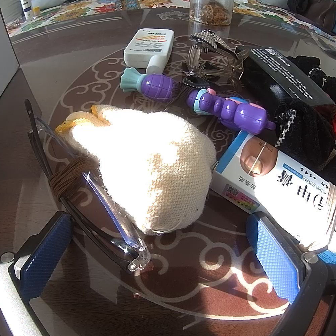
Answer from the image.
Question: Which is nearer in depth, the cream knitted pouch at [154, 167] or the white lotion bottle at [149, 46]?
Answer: the cream knitted pouch

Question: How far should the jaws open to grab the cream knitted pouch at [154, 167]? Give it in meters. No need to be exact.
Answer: 0.05 meters

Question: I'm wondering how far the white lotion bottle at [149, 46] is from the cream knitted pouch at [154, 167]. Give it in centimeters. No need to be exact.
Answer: 17 centimeters

